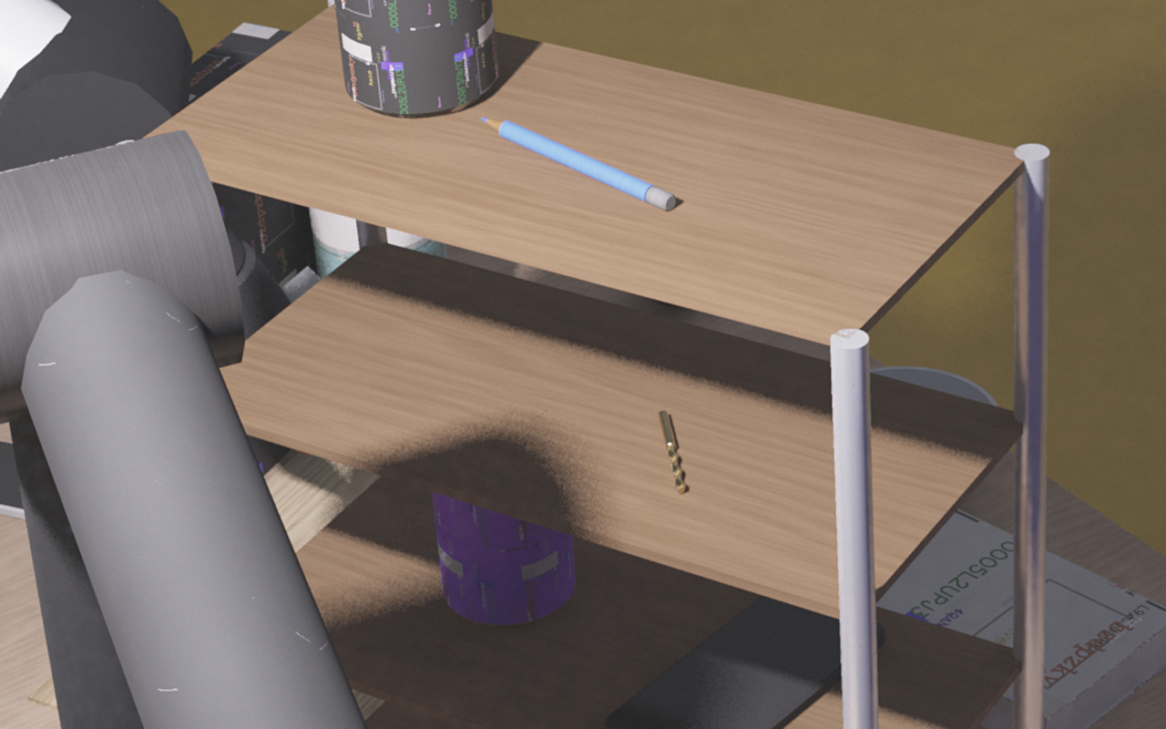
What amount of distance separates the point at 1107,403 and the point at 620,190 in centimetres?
207.2

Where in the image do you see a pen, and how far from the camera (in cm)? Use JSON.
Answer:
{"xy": [584, 164], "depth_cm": 154.7}

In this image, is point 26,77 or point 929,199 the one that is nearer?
point 929,199

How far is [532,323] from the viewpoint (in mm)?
1731

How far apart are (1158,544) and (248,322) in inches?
63.50

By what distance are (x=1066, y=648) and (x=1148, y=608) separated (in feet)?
0.211

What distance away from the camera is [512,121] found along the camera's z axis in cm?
160.4

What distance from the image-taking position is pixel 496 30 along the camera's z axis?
4.402m

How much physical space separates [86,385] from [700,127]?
1.533 feet

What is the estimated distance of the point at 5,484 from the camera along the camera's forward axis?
2184mm

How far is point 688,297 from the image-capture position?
57.16 inches

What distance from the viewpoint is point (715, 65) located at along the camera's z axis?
4.269m

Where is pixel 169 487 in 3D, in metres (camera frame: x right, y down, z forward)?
(-0.152, 0.045, 1.174)

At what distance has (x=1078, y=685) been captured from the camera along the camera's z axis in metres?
1.883

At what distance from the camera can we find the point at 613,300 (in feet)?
7.697

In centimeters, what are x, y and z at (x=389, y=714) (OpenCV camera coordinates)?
(-11.8, 21.3, 194.2)

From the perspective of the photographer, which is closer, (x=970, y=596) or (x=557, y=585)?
(x=557, y=585)

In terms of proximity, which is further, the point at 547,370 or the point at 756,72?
the point at 756,72
